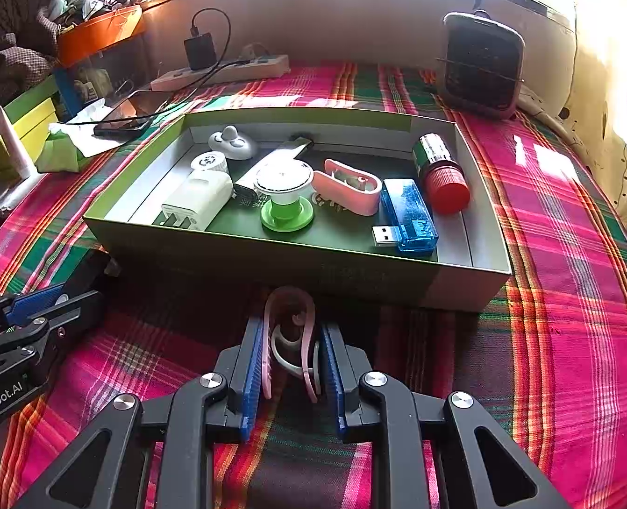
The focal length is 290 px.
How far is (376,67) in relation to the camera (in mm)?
430

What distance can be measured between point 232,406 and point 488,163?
0.276 meters

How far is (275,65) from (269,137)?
0.246 meters

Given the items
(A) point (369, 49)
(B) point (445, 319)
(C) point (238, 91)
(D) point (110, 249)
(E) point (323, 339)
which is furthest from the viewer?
(A) point (369, 49)

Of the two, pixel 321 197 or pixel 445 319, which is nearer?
pixel 445 319

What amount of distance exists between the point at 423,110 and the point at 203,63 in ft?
1.271

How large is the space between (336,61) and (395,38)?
0.408ft

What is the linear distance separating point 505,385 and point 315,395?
9.4cm

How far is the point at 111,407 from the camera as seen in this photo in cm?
5.7

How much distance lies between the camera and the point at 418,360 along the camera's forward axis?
122mm

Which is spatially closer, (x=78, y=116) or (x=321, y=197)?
(x=321, y=197)

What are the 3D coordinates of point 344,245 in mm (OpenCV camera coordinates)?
(18, -5, 165)

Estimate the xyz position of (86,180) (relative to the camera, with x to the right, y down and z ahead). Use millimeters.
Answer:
(-254, -84, 243)

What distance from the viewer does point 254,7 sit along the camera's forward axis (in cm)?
40.0

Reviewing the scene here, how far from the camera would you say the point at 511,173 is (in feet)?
0.712

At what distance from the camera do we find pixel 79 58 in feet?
1.078

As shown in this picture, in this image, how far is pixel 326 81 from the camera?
371mm

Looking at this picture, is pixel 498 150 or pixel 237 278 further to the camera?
pixel 498 150

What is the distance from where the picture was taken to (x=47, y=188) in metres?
0.248

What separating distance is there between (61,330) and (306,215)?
0.505 feet

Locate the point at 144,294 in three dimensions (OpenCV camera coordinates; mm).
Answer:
(-100, 24, 148)

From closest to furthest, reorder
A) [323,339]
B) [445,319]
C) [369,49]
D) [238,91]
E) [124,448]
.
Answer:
[124,448] → [323,339] → [445,319] → [238,91] → [369,49]

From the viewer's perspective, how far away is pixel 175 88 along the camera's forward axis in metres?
0.411
